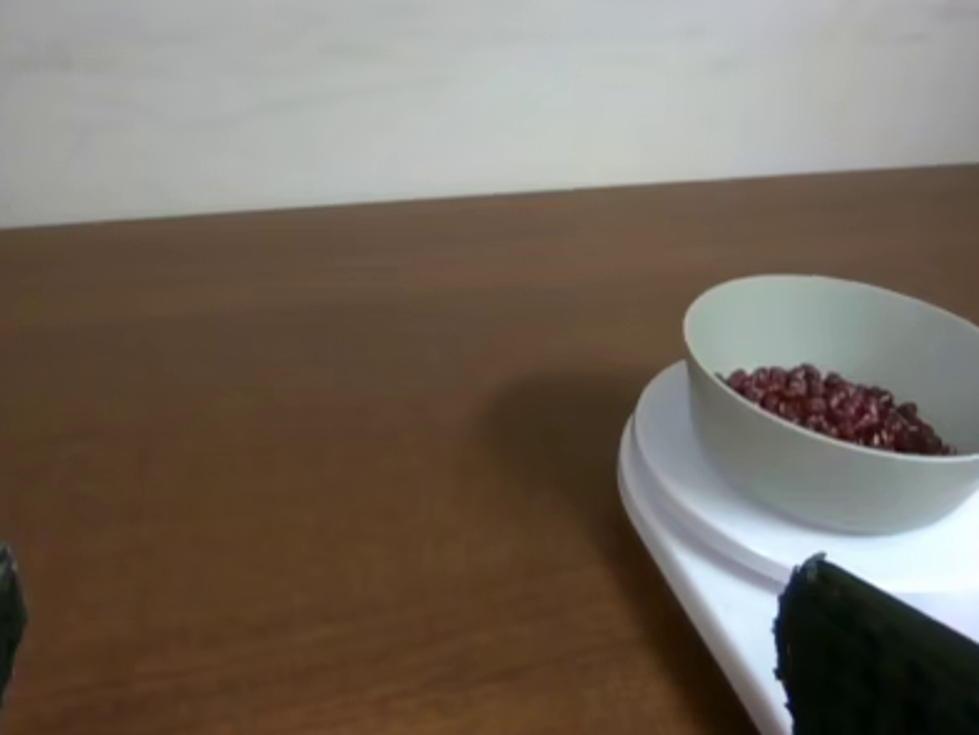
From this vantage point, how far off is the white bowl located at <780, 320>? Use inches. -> about 13.7 inches
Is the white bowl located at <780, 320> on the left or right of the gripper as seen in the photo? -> right
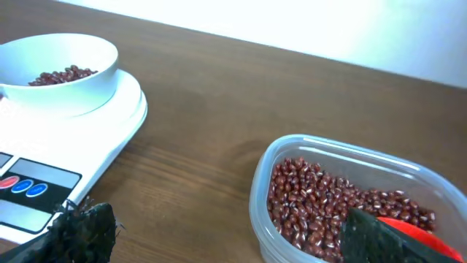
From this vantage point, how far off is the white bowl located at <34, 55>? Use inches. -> about 10.7 inches
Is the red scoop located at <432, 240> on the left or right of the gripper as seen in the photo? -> right
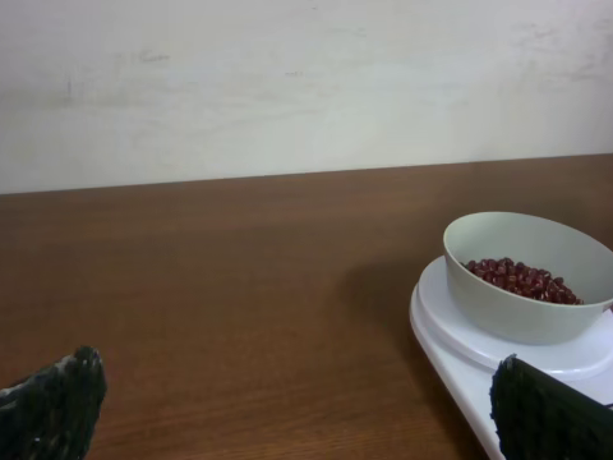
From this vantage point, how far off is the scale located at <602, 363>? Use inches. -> about 10.6 inches
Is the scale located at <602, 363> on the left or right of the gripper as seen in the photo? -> right
